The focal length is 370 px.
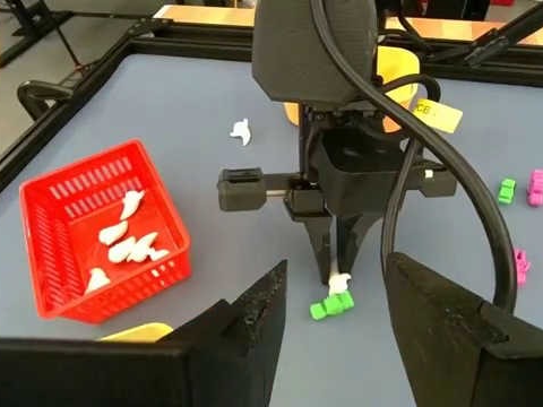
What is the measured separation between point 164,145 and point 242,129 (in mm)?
96

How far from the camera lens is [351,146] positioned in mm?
233

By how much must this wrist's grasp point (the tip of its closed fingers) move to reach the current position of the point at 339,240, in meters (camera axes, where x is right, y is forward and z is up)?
(0.041, 0.198, -0.011)

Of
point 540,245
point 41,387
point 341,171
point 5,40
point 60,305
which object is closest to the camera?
point 41,387

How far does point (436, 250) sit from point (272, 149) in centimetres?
20.8

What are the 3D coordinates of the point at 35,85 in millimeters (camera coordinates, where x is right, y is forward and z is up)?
(-307, 496, 154)

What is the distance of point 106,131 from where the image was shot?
0.473 metres

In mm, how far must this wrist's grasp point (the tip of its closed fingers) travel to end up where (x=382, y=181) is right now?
122

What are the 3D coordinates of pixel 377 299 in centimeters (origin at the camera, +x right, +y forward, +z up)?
(8.8, 29.9, -7.9)

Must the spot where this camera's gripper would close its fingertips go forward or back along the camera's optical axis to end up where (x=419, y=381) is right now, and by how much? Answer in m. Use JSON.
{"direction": "back", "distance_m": 0.029}

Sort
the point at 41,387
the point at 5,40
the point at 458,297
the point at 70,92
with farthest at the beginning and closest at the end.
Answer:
1. the point at 5,40
2. the point at 70,92
3. the point at 458,297
4. the point at 41,387

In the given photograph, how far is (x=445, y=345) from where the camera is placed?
0.067 metres

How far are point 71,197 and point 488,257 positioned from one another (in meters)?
0.393

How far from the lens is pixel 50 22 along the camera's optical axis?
8.506 feet

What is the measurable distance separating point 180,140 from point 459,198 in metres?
0.320

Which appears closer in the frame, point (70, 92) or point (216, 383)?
point (216, 383)

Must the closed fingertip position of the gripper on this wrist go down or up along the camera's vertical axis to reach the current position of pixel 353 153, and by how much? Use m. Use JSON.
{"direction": "up", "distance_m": 0.052}

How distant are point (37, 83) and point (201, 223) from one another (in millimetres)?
325

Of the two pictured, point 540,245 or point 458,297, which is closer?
point 458,297

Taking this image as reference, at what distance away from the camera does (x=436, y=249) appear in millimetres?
322

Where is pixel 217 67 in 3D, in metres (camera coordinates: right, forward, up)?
(-0.078, 0.546, 0.200)

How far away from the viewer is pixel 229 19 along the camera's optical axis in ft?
2.069

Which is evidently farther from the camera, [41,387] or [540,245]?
[540,245]

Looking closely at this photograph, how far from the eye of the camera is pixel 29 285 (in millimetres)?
340

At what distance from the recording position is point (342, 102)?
179mm

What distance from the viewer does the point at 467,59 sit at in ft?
1.507

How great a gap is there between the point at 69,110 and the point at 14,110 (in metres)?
1.866
